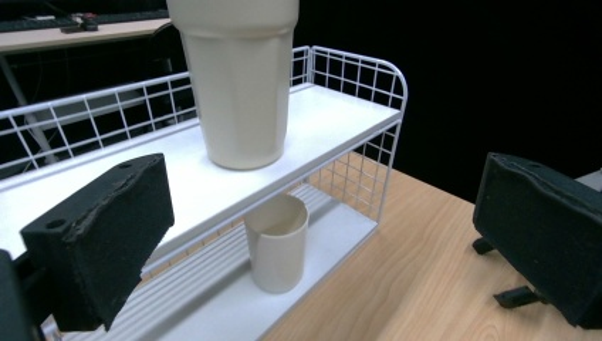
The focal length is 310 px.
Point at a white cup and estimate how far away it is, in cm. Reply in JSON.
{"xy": [277, 220], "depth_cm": 37.4}
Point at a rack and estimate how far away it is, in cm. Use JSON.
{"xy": [348, 101], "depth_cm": 39.2}
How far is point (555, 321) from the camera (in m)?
0.363
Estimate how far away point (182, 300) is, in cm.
35.5
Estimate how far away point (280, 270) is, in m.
0.339
